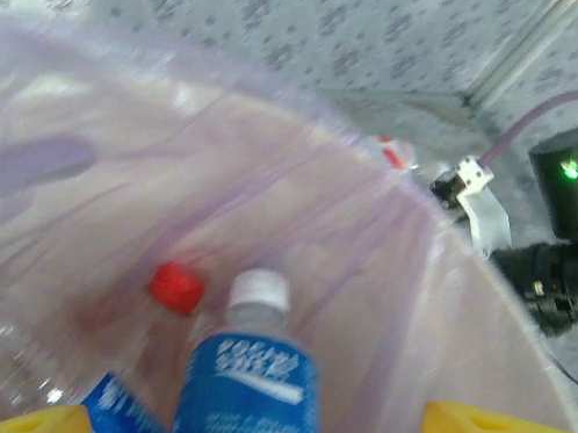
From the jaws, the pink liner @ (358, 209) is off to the right as seen in the photo.
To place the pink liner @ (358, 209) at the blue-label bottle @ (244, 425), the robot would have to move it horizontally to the left in the image.
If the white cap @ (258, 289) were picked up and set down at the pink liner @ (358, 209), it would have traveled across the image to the right.
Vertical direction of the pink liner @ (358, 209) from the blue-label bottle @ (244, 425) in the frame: up
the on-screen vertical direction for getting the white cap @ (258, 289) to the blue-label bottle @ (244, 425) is down
